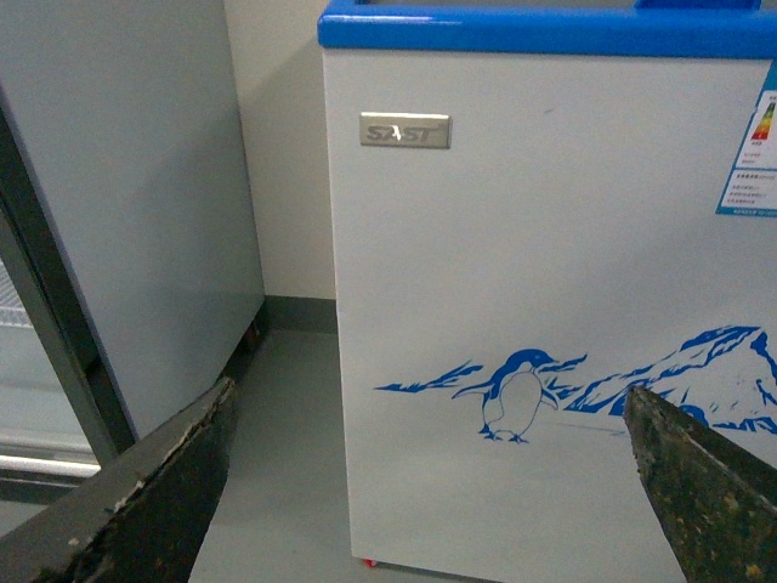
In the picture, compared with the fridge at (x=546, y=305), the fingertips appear lower.
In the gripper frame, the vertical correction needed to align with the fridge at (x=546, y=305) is 15.4 centimetres down.
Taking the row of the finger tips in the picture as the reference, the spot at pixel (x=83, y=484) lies below it.
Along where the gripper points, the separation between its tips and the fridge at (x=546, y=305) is 29.7 centimetres.
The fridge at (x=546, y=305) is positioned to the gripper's right.
